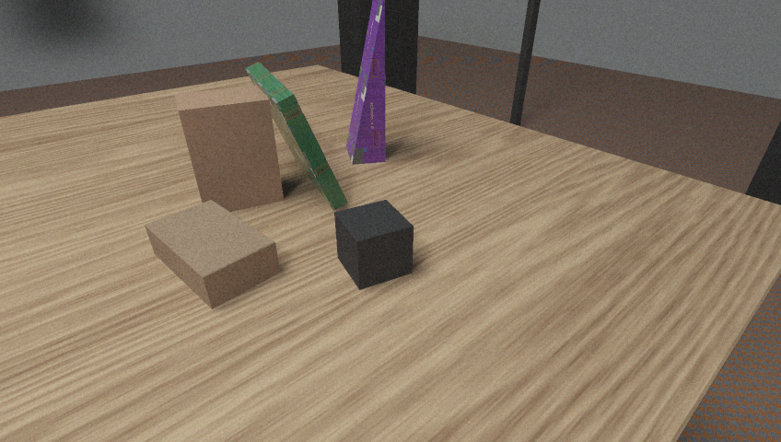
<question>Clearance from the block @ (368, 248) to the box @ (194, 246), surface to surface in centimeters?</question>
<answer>5</answer>
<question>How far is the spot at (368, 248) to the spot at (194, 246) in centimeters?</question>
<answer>14</answer>
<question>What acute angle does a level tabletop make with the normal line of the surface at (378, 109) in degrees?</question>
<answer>0</answer>
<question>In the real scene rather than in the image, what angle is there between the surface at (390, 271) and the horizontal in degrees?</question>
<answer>90</answer>
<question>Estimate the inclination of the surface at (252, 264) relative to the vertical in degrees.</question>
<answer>0</answer>
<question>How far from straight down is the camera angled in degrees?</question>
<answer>58</answer>
